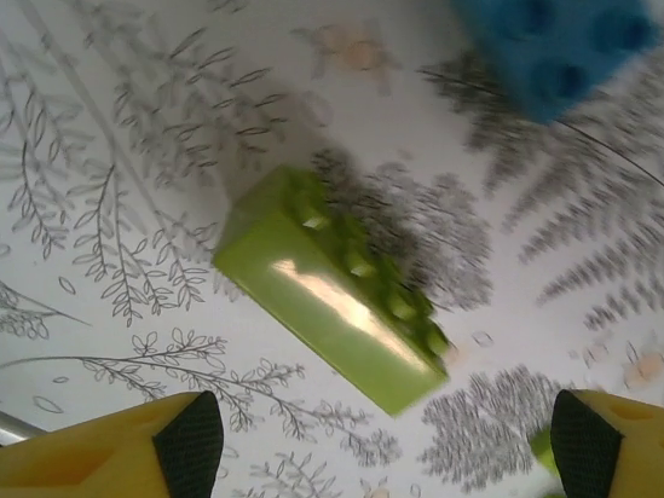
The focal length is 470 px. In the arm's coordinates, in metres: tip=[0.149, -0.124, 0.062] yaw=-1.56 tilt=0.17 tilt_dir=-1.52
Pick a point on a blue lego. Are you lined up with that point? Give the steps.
Blue lego: at (556, 18)
Going straight down, the gripper lands at: (371, 347)
Offset right in the picture ≈ 0.043 m
Offset up in the picture ≈ 0.070 m
Picture right, in the arm's axes = (cos(yaw), sin(yaw)) = (cos(-1.56), sin(-1.56)) = (0.011, -1.000)
Picture up, in the arm's axes = (-sin(yaw), cos(yaw)) = (1.000, 0.011)
Move = offset right * picture right + offset up * picture up = 0.043 * (0.011, -1.000) + 0.070 * (1.000, 0.011) = (0.070, -0.042) m
Goal = tip + move = (0.149, -0.124) + (0.070, -0.042) = (0.219, -0.166) m
Length of the move = sqrt(0.070^2 + (-0.042)^2) = 0.082 m
Lined up (within 0.02 m)? 0.082 >= 0.02, so no
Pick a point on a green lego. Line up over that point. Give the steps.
Green lego: at (300, 258)
Going straight down, the gripper lands at: (371, 347)
Offset right in the picture ≈ -0.015 m
Offset up in the picture ≈ 0.025 m
Picture right, in the arm's axes = (cos(yaw), sin(yaw)) = (cos(-1.56), sin(-1.56)) = (0.011, -1.000)
Picture up, in the arm's axes = (-sin(yaw), cos(yaw)) = (1.000, 0.011)
Move = offset right * picture right + offset up * picture up = -0.015 * (0.011, -1.000) + 0.025 * (1.000, 0.011) = (0.025, 0.015) m
Goal = tip + move = (0.149, -0.124) + (0.025, 0.015) = (0.174, -0.109) m
Length of the move = sqrt(0.025^2 + 0.015^2) = 0.029 m
Lined up before moving (within 0.02 m)? 0.029 >= 0.02, so no
